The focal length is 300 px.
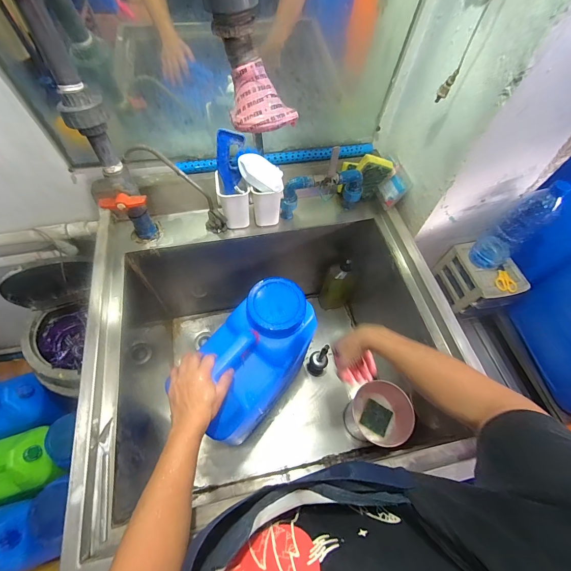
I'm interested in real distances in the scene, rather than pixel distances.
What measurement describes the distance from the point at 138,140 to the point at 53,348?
0.655m

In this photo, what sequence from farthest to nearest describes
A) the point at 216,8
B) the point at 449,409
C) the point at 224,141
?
the point at 224,141, the point at 449,409, the point at 216,8

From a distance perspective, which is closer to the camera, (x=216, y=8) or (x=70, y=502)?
(x=216, y=8)

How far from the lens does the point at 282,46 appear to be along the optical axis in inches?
40.33

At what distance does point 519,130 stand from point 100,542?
96.2 centimetres

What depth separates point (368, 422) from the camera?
0.815m

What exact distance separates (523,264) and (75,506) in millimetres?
1085

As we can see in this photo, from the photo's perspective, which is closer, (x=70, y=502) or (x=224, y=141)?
(x=70, y=502)

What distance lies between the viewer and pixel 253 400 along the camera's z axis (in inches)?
23.51

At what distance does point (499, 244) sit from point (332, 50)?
1.283 metres

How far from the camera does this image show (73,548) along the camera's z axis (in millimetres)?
407

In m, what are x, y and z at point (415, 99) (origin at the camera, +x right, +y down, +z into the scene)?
(0.283, -0.405, 0.653)

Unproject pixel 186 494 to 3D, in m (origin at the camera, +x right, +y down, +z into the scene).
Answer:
(-0.131, 0.276, 0.386)

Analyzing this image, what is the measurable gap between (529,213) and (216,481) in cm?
102.6

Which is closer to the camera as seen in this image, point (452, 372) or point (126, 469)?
point (452, 372)

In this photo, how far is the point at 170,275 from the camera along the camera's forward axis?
1097 mm

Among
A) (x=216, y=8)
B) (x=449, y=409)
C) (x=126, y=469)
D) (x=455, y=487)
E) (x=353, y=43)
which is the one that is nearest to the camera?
(x=216, y=8)

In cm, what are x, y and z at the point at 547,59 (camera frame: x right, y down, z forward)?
(37.0, -31.8, 42.6)

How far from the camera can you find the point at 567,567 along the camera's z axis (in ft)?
0.616

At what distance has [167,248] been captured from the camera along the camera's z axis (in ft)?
2.343

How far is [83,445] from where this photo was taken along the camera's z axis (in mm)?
471

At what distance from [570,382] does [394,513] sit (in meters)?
0.807

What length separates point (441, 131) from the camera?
0.607 metres
